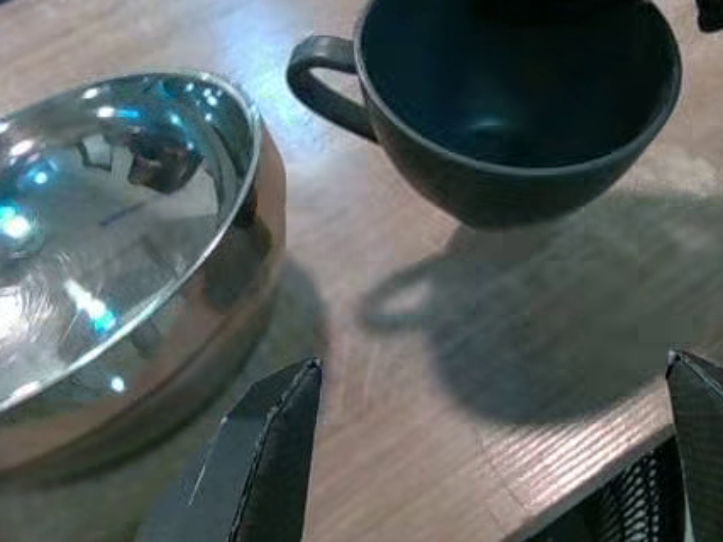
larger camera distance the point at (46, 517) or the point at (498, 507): the point at (46, 517)
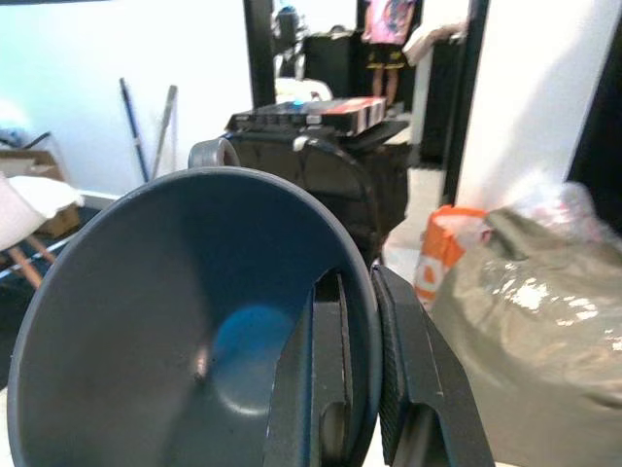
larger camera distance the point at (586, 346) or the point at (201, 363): the point at (586, 346)
